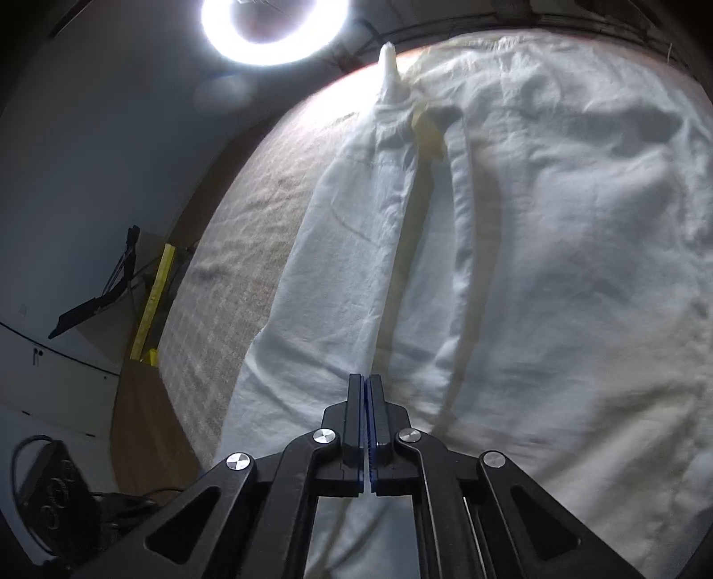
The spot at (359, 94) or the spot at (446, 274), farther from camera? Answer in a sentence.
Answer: The spot at (359, 94) is the farther one.
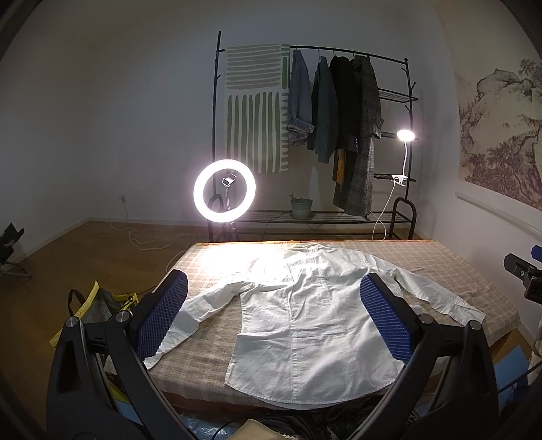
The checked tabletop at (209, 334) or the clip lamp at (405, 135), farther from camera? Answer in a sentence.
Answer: The clip lamp is the farther one.
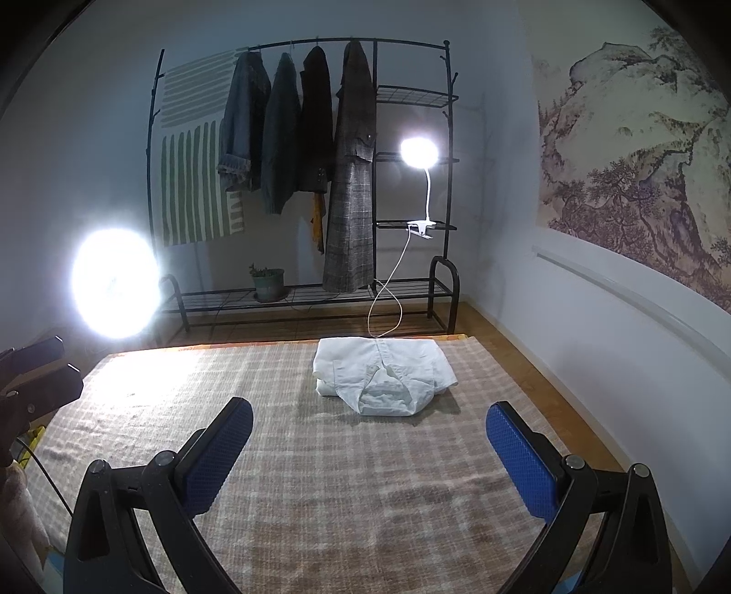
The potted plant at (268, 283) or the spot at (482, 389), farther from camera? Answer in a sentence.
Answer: The potted plant at (268, 283) is the farther one.
